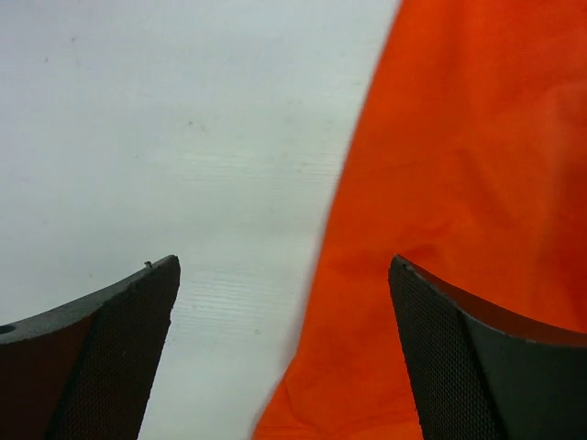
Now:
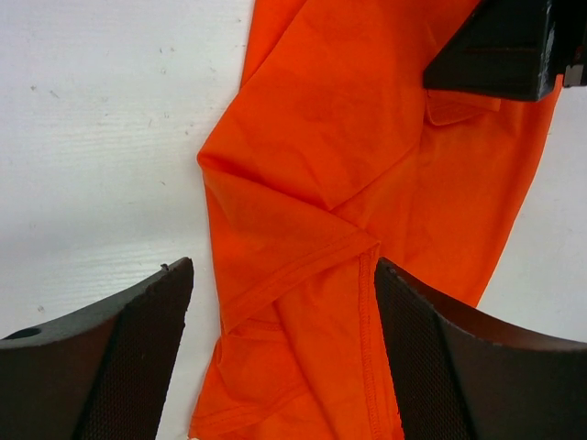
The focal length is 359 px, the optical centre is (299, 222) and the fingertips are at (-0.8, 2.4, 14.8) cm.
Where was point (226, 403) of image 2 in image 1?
[288, 421]
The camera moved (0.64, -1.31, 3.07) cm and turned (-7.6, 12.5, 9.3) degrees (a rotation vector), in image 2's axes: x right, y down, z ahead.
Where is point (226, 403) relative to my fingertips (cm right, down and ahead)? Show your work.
Match in image 1: (288, 421)
Lens distortion: small
With the camera's turn undone = (288, 421) rotated by (7.6, -12.5, -9.3) degrees = (239, 371)
Shift in y = 371 - 403 = -32 px
Pixels from centre = 371 - 222 = 149 px
Depth = (focal length * move down - pixels from centre * move ahead) / shift = (359 * (-1.31) - 149 * 3.07) / (-32) = (-470.29 - 457.43) / (-32) = -927.72 / (-32) = 29.0 cm
Right of the camera: about -6.0 cm
Down from the camera: about 14.8 cm
From the fingertips = (right, down, depth) - fingertips = (-6.0, 14.8, 29.0) - (-0.8, 2.4, 14.8) = (-5.2, 12.4, 14.2) cm
Between the fingers? no
